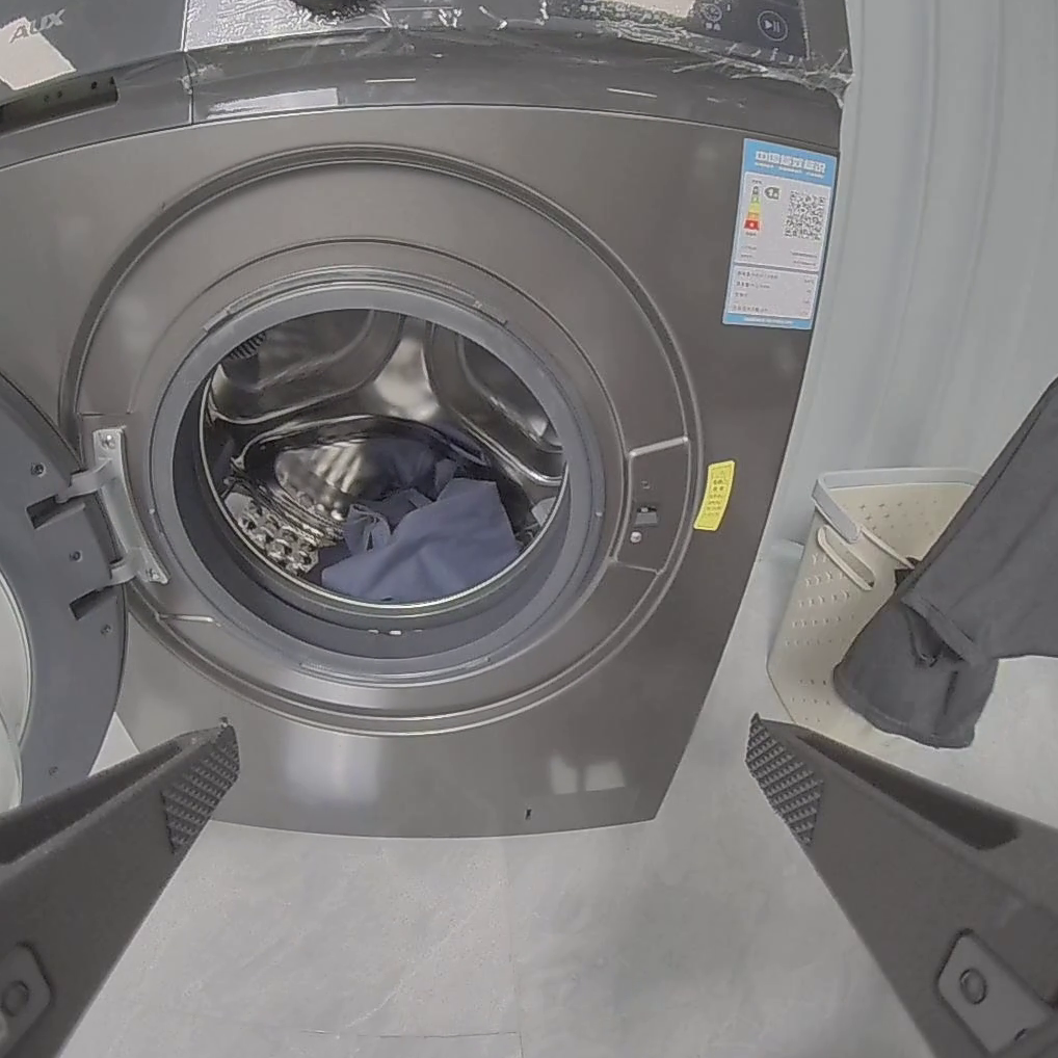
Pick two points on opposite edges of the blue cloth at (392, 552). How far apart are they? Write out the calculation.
Real size ≈ 21.2 cm
Opposite edges: (321, 572), (508, 521)
Size in the image = √((508 - 321)² + (572 - 521)²) = 194 px
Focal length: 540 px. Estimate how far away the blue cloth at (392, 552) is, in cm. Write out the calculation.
Distance = focal length × real size / size in the image = 540 × 21.2 / 194 = 59.0 cm
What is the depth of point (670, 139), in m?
0.26
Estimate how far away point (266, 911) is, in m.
0.47
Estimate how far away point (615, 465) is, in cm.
35.8
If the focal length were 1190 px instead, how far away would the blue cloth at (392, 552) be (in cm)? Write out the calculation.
Distance = focal length × real size / size in the image = 1190 × 21.2 / 194 = 130.0 cm
